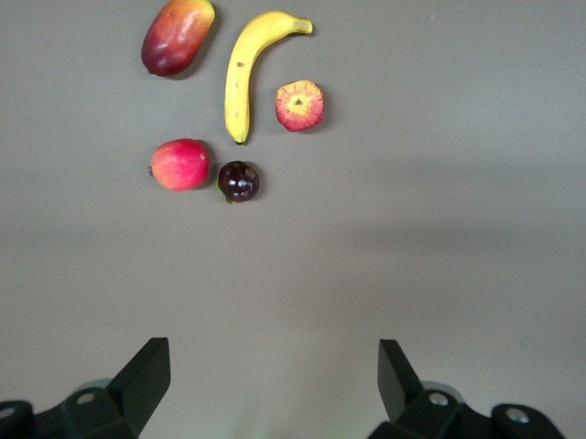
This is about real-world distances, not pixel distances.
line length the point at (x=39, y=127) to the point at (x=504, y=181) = 719 mm.
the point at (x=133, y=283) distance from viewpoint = 604 mm.
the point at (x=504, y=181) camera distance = 528 mm.
